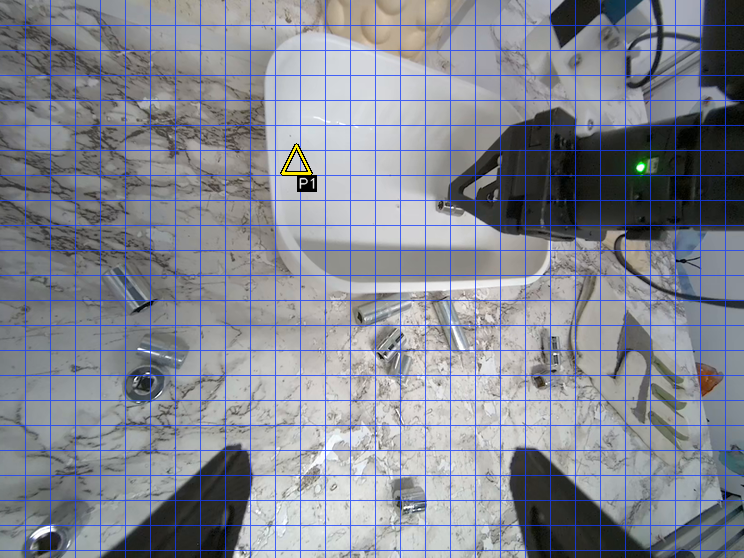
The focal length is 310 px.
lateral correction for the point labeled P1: left
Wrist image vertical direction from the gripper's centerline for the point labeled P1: up
